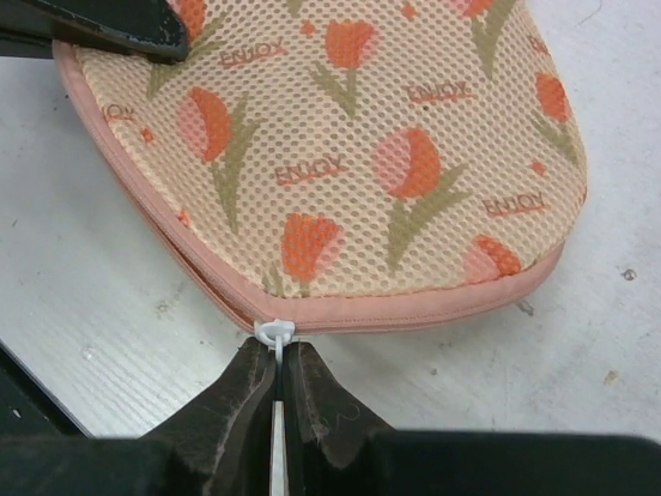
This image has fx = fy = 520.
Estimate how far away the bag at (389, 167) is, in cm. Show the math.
Actual size ≈ 15.8 cm
Endpoints: (111, 167), (586, 167)
Apparent size = 586 - 111 = 475 px
Distance from the camera = focal length · actual size / apparent size = 520 · 15.8 / 475 = 17.3 cm
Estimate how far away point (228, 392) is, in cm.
10.0
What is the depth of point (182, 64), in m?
0.184
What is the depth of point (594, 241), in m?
0.214
